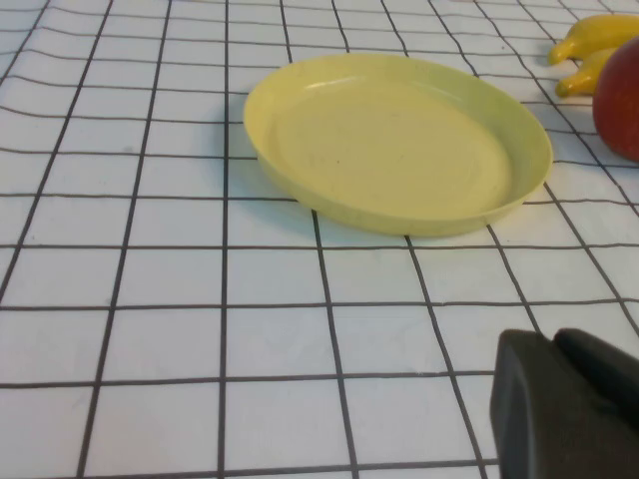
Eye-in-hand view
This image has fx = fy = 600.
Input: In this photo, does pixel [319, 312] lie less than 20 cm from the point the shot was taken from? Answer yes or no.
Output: No
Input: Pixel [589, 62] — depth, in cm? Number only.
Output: 45.4
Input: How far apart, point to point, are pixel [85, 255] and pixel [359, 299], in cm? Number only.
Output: 13.3
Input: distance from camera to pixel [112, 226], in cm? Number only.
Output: 30.8
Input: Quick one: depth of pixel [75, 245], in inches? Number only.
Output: 11.6
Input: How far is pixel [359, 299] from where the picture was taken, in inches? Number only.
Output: 11.2
